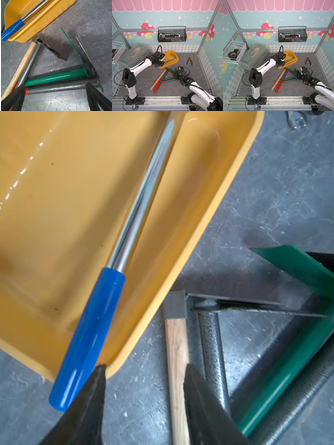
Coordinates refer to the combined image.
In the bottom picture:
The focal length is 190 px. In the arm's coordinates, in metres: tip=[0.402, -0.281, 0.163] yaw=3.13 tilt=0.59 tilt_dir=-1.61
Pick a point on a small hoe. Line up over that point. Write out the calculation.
Small hoe: pixel (94, 331)
Where the gripper would land: (140, 343)
Offset right in the image ~ -0.038 m
Offset up in the image ~ 0.013 m
Image right, in the arm's axes = (cos(yaw), sin(yaw)) = (cos(3.13), sin(3.13)) = (-1.000, 0.012)
Image up, in the arm's axes = (-sin(yaw), cos(yaw)) = (-0.012, -1.000)
Move = offset right * image right + offset up * image up = -0.038 * (-1.000, 0.012) + 0.013 * (-0.012, -1.000) = (0.038, -0.013) m
Goal = tip + move = (0.402, -0.281) + (0.038, -0.013) = (0.440, -0.294) m
Length of the move = sqrt(0.038**2 + (-0.013)**2) = 0.040 m
Lined up before the move (within 0.02 m)? 0.040 >= 0.02, so no
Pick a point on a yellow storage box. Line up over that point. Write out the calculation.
Yellow storage box: pixel (47, 212)
Where the gripper would land: (140, 343)
Offset right in the image ~ -0.123 m
Offset up in the image ~ 0.144 m
Image right, in the arm's axes = (cos(yaw), sin(yaw)) = (cos(3.13), sin(3.13)) = (-1.000, 0.012)
Image up, in the arm's axes = (-sin(yaw), cos(yaw)) = (-0.012, -1.000)
Move = offset right * image right + offset up * image up = -0.123 * (-1.000, 0.012) + 0.144 * (-0.012, -1.000) = (0.121, -0.145) m
Goal = tip + move = (0.402, -0.281) + (0.121, -0.145) = (0.523, -0.426) m
Length of the move = sqrt(0.121**2 + (-0.145)**2) = 0.189 m
Lined up before the move (within 0.02 m)? 0.189 >= 0.02, so no
